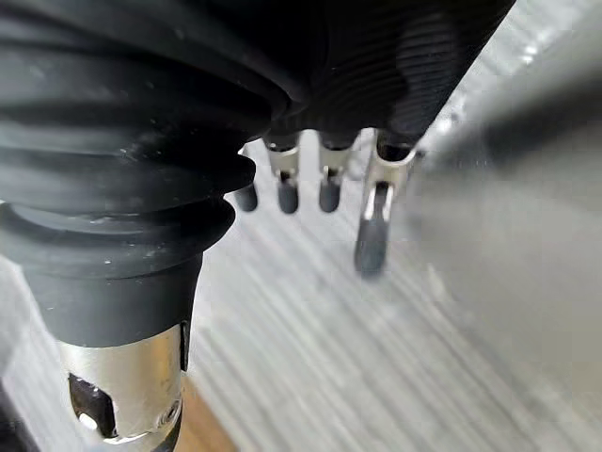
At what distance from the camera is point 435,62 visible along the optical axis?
69 millimetres

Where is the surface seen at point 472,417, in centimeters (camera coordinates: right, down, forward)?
(38.4, 38.5, 60.3)

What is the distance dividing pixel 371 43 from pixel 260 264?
2.250 feet

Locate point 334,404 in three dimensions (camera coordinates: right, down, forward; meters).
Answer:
(0.107, 0.432, 0.736)

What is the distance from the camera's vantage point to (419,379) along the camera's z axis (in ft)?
2.069

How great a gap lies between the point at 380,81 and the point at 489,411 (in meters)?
0.759

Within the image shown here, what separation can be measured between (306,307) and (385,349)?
0.670 ft

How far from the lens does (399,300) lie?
610mm

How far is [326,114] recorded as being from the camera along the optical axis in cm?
8.7

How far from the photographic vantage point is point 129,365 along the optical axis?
63mm

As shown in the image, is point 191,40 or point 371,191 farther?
point 371,191

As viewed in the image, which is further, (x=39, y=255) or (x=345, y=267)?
(x=345, y=267)

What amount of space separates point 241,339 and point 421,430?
1.633 feet

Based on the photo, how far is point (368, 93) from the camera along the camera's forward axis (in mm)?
77

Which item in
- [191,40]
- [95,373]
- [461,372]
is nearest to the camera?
[191,40]

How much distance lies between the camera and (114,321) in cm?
5.9

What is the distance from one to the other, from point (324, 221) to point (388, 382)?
1.329ft

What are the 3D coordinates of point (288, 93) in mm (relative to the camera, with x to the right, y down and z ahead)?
(-1, -32, 63)

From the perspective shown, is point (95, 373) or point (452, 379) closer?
point (95, 373)

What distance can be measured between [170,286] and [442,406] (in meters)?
0.755

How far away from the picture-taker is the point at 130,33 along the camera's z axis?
0.118ft

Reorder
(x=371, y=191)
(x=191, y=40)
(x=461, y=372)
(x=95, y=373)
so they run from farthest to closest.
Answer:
1. (x=461, y=372)
2. (x=371, y=191)
3. (x=95, y=373)
4. (x=191, y=40)

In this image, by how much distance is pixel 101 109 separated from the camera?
41 mm
